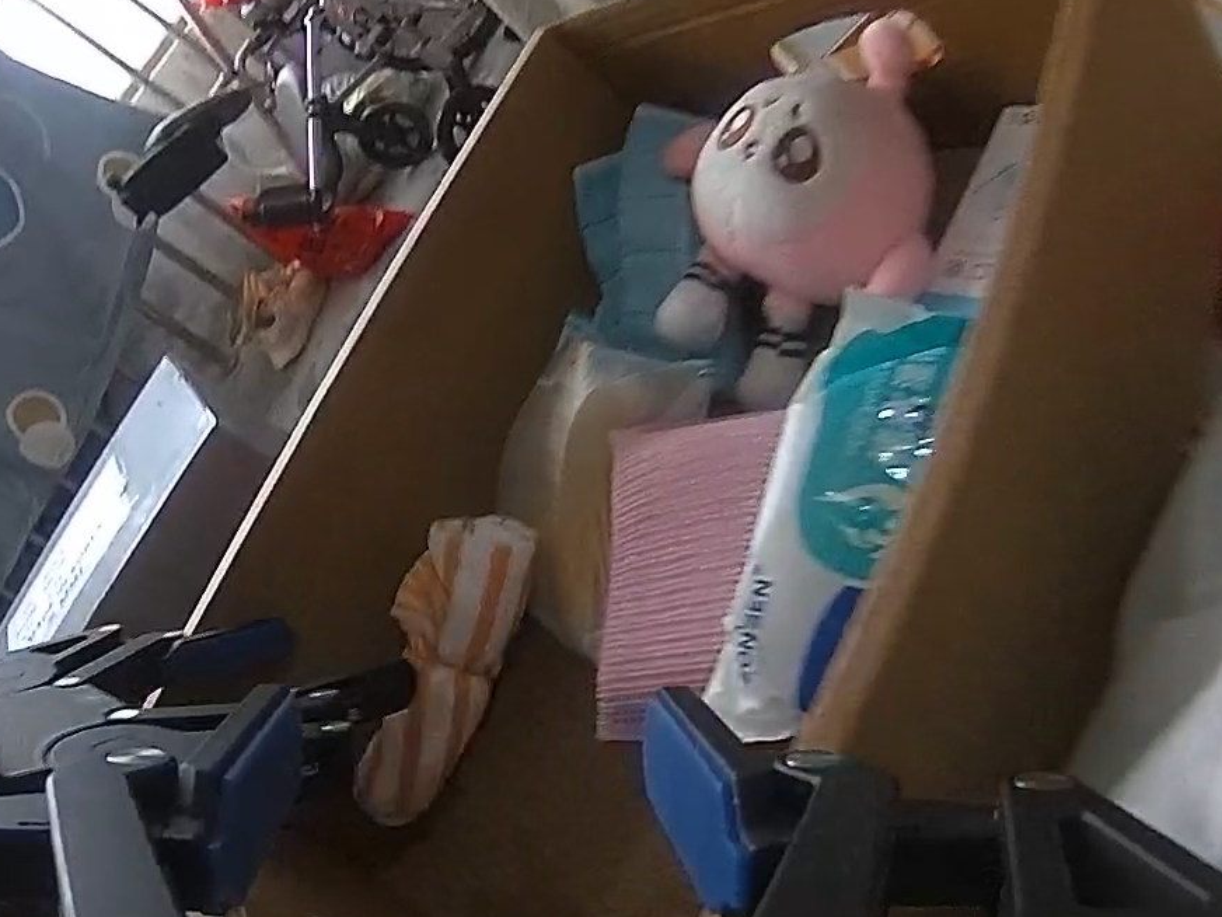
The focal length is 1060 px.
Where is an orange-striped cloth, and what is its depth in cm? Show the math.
Position in the image: (464, 592)
Endpoints: (375, 819), (494, 516)
Size in pixels = √((494 - 375)² + (819 - 516)²) = 326 px
Real size ≈ 12.3 cm
Distance from the camera = focal length × real size / size in pixels = 1060 × 12.3 / 326 = 40.0 cm
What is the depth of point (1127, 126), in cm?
21.9
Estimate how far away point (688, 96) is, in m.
0.449
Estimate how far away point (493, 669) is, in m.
0.396
